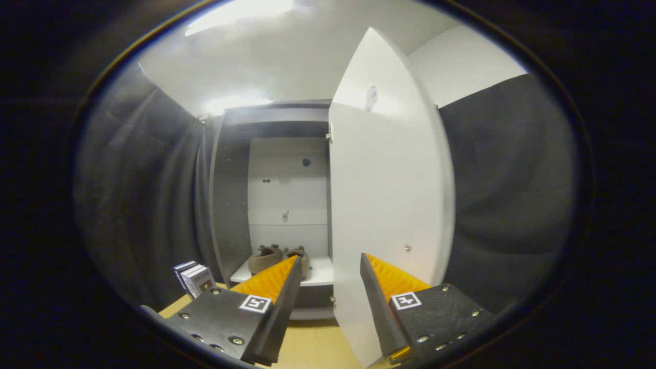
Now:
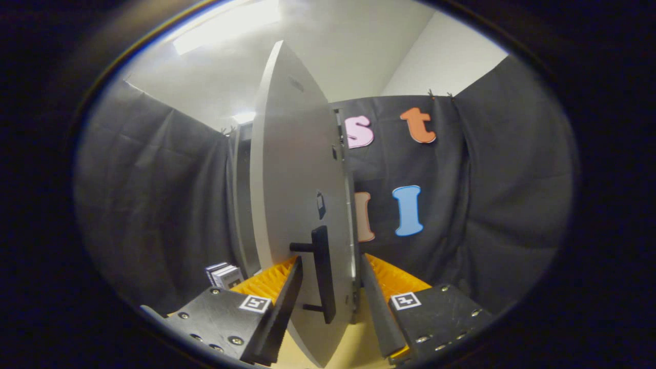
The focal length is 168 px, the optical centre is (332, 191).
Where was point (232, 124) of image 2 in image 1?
[211, 110]
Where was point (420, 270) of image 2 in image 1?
hidden
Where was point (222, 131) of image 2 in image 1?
[198, 117]
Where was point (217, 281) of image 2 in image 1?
[187, 282]
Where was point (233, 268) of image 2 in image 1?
[203, 268]
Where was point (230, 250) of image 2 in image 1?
[197, 248]
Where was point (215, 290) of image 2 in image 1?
on the gripper
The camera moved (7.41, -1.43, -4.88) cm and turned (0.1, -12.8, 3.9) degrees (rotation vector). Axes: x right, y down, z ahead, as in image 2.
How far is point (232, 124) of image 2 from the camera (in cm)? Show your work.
Same point in image 1: (211, 110)
Lens distortion: too large to triangulate
Depth by eye ≈ 119.9 cm
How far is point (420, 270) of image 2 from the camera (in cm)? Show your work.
Same point in image 1: hidden, so can't triangulate
Depth by eye ≈ 77.4 cm
